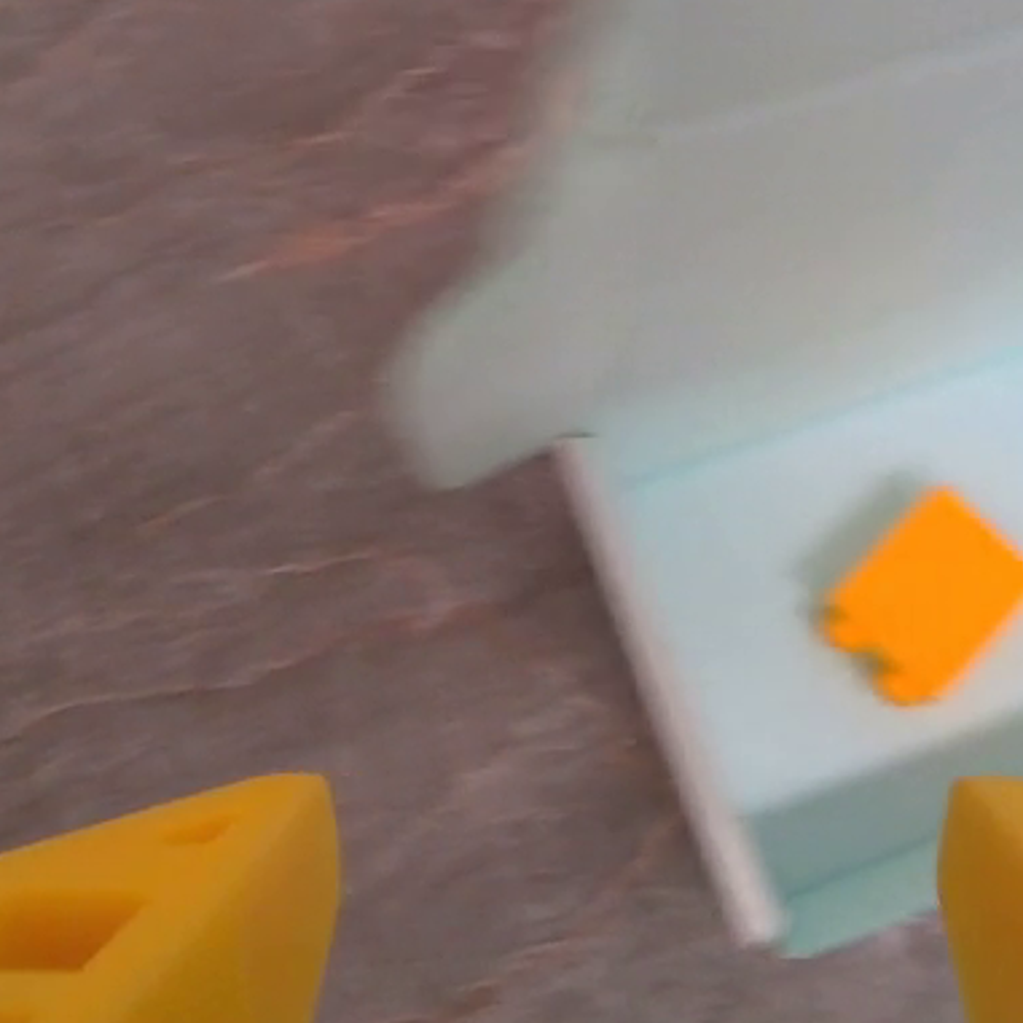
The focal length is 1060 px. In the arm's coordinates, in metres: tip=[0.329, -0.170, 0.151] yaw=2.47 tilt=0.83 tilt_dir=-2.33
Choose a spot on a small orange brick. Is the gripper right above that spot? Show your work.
Small orange brick: pixel (924, 605)
Spot straight below the gripper: (584, 843)
Error right in the picture: about 0.072 m
Error up in the picture: about 0.049 m
Picture right, in the arm's axes = (cos(yaw), sin(yaw)) = (cos(2.47), sin(2.47)) = (-0.783, 0.622)
Picture up, in the arm's axes = (-sin(yaw), cos(yaw)) = (-0.622, -0.783)
Move = error right * picture right + error up * picture up = 0.072 * (-0.783, 0.622) + 0.049 * (-0.622, -0.783) = (-0.087, 0.006) m
New position = tip + move = (0.329, -0.170) + (-0.087, 0.006) = (0.242, -0.164) m
Distance to move = sqrt((-0.087)^2 + 0.006^2) = 0.087 m
Lined up (within 0.02 m)? 0.087 >= 0.02, so no
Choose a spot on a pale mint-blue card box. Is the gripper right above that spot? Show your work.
Pale mint-blue card box: pixel (908, 103)
Spot straight below the gripper: (584, 843)
Error right in the picture: about 0.036 m
Error up in the picture: about 0.088 m
Picture right, in the arm's axes = (cos(yaw), sin(yaw)) = (cos(2.47), sin(2.47)) = (-0.783, 0.622)
Picture up, in the arm's axes = (-sin(yaw), cos(yaw)) = (-0.622, -0.783)
Move = error right * picture right + error up * picture up = 0.036 * (-0.783, 0.622) + 0.088 * (-0.622, -0.783) = (-0.083, -0.047) m
New position = tip + move = (0.329, -0.170) + (-0.083, -0.047) = (0.246, -0.217) m
Distance to move = sqrt((-0.083)^2 + (-0.047)^2) = 0.095 m
Lined up (within 0.02 m)? 0.095 >= 0.02, so no
